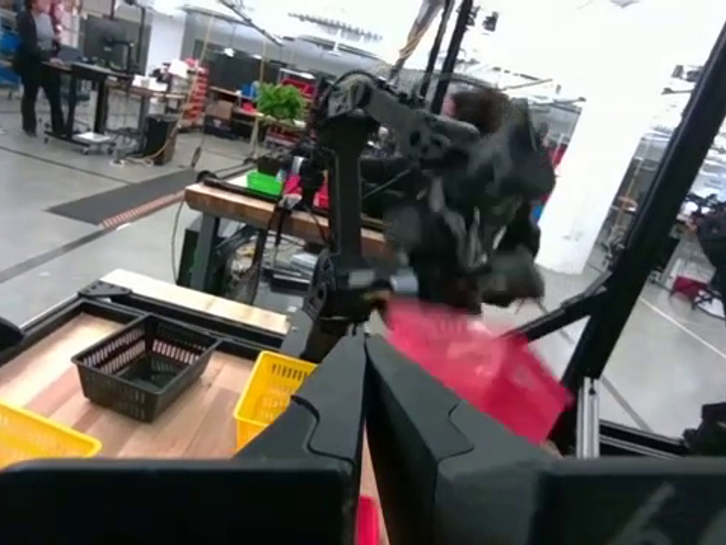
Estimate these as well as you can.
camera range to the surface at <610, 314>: 0.68m.
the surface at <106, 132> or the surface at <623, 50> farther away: The surface at <106, 132>.
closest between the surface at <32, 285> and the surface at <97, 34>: The surface at <32, 285>.
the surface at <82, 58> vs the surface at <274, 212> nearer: The surface at <274, 212>.
